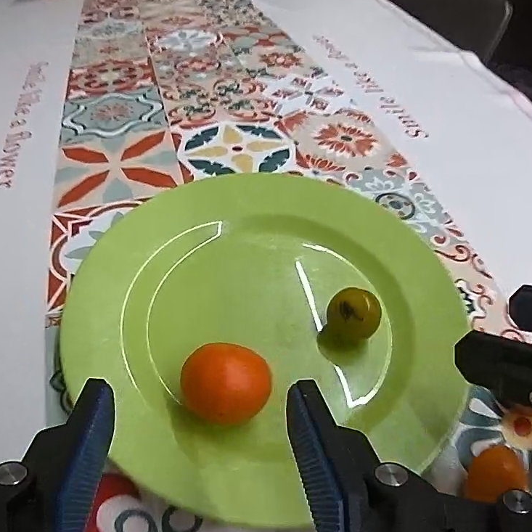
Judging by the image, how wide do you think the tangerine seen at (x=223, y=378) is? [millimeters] 39 millimetres.
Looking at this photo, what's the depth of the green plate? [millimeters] 269 millimetres.
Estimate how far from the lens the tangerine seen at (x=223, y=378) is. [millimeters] 184 millimetres.
